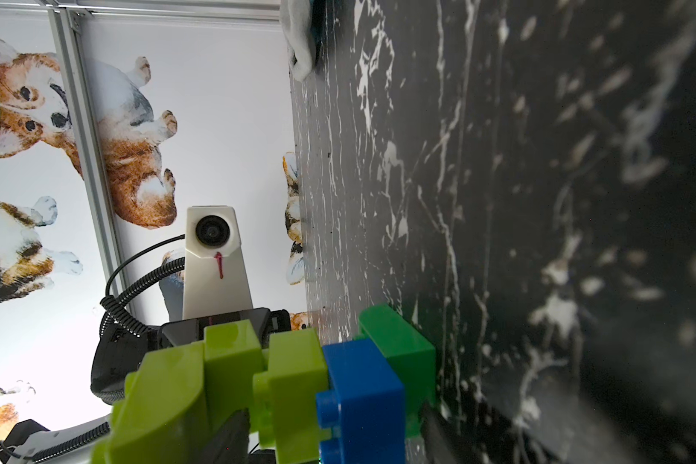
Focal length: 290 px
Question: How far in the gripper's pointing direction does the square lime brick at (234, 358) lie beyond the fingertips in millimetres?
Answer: 10 millimetres

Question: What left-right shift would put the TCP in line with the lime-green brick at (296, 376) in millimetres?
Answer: left: 14 millimetres

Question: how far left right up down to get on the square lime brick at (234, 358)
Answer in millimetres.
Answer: left: 36 millimetres, then up: 16 millimetres

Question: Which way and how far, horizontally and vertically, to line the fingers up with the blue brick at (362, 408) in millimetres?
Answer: right: 6 millimetres, then up: 18 millimetres

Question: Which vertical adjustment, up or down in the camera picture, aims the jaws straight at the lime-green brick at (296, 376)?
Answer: up

